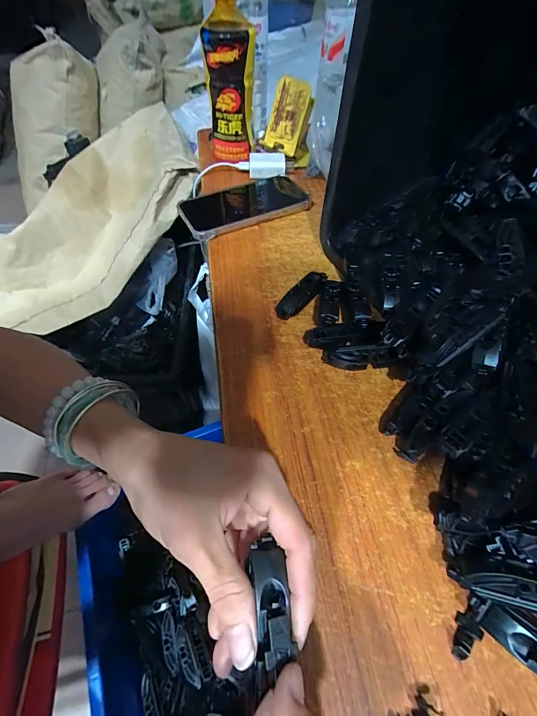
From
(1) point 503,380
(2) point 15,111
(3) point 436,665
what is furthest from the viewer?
(2) point 15,111

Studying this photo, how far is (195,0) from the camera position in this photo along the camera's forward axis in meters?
1.216

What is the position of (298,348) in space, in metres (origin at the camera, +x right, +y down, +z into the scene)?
(0.028, -0.009, 0.304)

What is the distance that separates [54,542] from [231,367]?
0.406 meters

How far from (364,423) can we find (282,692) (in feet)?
0.580

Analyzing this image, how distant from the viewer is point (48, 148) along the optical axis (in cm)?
112.5

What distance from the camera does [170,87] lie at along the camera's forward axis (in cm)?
114.0

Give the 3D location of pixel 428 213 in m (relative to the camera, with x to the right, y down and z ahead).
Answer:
(0.170, -0.154, 0.340)

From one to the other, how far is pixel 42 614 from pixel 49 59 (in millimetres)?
1458

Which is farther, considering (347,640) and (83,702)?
(83,702)

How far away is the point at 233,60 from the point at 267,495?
1.628 ft

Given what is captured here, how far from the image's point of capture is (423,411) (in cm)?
25.0

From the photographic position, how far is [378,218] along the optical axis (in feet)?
1.105

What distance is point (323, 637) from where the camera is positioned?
184 millimetres

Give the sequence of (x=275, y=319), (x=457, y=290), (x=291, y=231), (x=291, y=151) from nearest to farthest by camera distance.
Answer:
(x=457, y=290)
(x=275, y=319)
(x=291, y=231)
(x=291, y=151)

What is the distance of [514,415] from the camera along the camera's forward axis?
21.8cm

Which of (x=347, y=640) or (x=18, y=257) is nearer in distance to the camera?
(x=347, y=640)

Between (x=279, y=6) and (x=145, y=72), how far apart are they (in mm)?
477

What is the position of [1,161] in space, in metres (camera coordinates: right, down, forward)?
(-1.433, -1.054, 1.708)

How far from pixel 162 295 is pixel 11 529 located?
54.6 cm

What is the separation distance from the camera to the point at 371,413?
0.875 feet

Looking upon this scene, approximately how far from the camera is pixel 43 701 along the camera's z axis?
382 mm

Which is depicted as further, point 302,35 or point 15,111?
point 15,111
